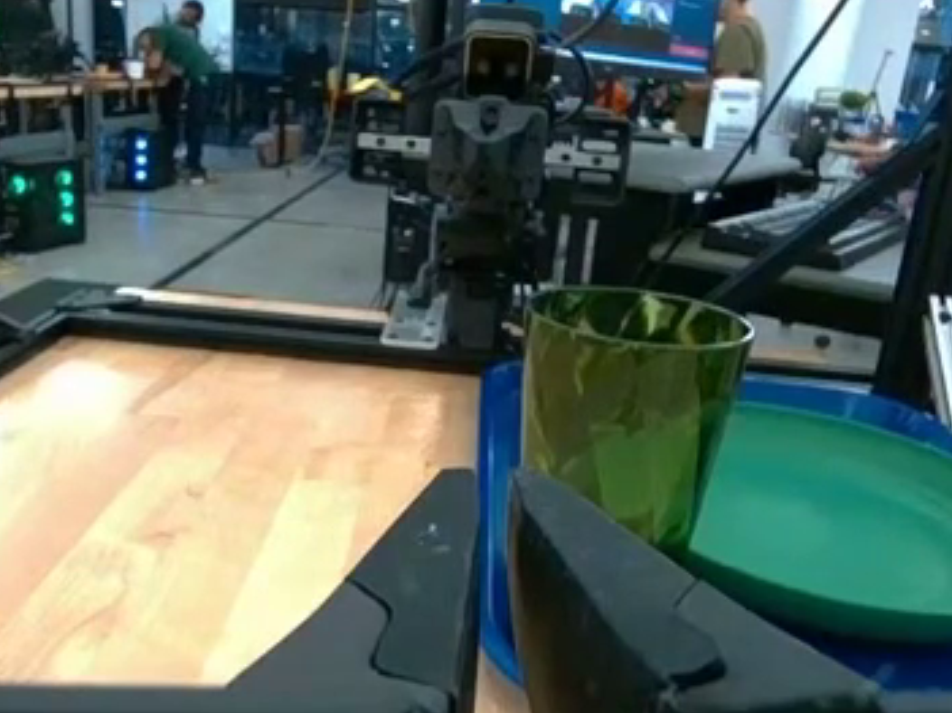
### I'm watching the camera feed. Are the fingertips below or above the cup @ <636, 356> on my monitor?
Below

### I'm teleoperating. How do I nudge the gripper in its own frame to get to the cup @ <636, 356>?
Right by 2.8 inches, down by 1.9 inches, forward by 8.0 inches

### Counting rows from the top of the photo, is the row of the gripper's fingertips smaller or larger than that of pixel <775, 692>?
Smaller

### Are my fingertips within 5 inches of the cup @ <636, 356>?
No

